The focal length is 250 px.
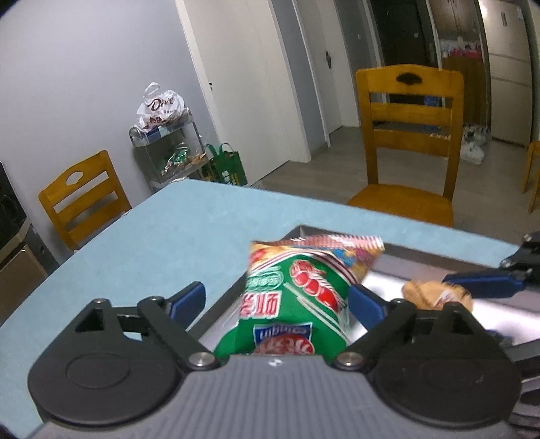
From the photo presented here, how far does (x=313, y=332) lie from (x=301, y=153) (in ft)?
7.864

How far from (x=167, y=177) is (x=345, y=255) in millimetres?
1285

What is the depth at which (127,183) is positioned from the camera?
1.235 meters

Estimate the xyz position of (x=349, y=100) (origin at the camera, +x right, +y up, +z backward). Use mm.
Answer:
(1015, 1639, -2946)

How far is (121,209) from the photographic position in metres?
1.075

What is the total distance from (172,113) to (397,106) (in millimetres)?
1011

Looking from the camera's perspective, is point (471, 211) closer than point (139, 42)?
No

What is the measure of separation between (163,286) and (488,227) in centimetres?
165.1

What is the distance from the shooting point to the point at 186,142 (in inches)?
54.22

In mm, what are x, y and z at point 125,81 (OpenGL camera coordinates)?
(-818, 785, -1046)

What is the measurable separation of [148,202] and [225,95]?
146.1 centimetres

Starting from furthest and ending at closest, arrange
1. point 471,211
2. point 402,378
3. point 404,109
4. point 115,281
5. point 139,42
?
point 471,211, point 139,42, point 404,109, point 115,281, point 402,378

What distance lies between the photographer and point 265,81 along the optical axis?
6.383 ft

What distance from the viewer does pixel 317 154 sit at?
254.0 centimetres

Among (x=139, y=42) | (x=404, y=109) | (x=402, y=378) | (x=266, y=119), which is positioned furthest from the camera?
(x=266, y=119)

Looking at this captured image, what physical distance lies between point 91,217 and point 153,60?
3.137ft

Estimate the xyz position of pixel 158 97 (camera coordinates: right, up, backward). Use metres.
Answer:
(-0.567, 0.622, -1.030)

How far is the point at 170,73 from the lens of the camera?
4.037 ft

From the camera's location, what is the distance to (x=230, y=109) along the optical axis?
5.708ft

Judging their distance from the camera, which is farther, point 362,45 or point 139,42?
point 362,45

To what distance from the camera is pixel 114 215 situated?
1061 mm

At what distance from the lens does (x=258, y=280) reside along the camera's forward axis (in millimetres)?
148

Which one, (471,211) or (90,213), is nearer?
(90,213)
